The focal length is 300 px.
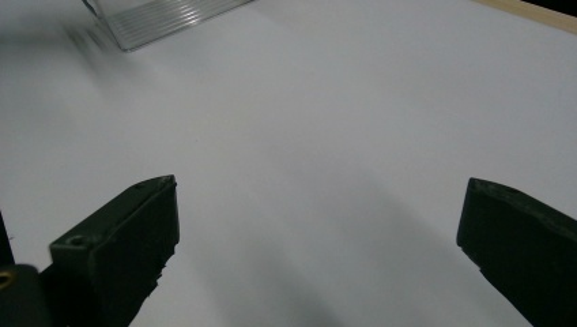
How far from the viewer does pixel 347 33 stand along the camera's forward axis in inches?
12.61

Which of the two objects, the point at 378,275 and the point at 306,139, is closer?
the point at 378,275

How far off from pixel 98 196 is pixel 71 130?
8.4 cm

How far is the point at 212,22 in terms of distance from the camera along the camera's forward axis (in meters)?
0.348

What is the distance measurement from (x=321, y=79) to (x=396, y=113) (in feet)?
0.246

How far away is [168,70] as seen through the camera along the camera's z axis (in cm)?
29.3

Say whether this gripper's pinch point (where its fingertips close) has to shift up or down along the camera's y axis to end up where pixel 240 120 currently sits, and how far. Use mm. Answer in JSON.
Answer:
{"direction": "up", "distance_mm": 42}

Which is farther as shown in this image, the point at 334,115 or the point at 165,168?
the point at 334,115

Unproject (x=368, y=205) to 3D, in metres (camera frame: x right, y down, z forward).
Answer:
(0.052, 0.027, 0.191)

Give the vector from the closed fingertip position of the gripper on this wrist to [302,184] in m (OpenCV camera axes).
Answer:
(0.001, 0.008, 0.091)

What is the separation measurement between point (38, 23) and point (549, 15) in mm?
613

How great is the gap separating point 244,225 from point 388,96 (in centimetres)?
16.5

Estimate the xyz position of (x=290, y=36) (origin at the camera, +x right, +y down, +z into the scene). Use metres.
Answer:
(0.003, -0.139, 0.322)

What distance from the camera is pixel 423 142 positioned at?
0.729 feet

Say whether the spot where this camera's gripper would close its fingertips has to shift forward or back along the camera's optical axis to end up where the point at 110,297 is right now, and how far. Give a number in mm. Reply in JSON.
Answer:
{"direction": "back", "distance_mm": 52}

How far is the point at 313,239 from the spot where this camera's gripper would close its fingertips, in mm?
78

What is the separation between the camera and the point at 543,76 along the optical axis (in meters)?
0.264

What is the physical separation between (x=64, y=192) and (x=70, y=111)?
9.3 centimetres

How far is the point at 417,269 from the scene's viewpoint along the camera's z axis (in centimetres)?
16.6

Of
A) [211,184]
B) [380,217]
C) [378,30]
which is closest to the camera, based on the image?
[380,217]

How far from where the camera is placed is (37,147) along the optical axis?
237mm

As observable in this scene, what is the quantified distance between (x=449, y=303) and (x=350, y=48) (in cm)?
24.3

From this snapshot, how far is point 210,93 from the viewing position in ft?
0.876

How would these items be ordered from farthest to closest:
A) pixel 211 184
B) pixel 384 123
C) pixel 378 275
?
pixel 384 123 → pixel 211 184 → pixel 378 275

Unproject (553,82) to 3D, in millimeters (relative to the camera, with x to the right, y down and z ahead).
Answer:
(233, -71, 259)

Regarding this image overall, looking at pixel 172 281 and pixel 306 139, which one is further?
pixel 306 139

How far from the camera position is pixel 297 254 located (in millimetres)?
174
